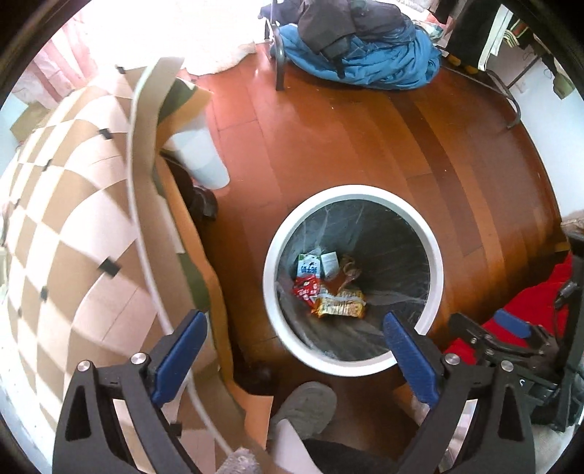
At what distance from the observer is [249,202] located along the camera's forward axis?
0.548 metres

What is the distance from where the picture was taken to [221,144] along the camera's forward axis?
56.8cm

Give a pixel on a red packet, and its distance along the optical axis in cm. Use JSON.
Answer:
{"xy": [305, 290], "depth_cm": 41.4}

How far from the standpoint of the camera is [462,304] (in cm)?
53.8

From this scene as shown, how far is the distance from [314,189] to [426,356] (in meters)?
0.530

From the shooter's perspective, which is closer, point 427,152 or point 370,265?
point 370,265

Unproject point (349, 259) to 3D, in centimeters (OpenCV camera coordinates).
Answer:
(12.0, 2.7, 47.4)

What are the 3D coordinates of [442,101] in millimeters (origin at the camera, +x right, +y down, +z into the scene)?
(652, -637, 662)

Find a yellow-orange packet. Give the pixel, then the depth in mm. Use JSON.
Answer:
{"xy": [339, 306], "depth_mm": 417}

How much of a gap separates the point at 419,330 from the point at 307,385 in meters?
0.331

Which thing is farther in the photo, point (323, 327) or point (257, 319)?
point (257, 319)

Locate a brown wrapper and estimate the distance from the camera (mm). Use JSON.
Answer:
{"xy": [349, 272], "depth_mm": 446}

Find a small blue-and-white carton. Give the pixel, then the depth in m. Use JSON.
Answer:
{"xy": [308, 265], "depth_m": 0.476}

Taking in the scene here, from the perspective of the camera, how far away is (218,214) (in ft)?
1.769

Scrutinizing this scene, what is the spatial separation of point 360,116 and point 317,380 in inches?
30.67

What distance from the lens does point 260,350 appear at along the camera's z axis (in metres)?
0.495

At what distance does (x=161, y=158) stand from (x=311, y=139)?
432 millimetres

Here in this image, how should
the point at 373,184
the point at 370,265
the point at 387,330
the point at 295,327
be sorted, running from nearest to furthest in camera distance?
the point at 387,330, the point at 295,327, the point at 370,265, the point at 373,184

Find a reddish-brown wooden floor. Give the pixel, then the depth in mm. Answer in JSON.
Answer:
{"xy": [365, 146], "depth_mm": 591}

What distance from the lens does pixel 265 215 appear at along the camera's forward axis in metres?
0.545

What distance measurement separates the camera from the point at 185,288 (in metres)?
0.186

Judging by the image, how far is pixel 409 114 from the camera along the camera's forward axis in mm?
627

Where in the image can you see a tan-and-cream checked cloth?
[73, 226]
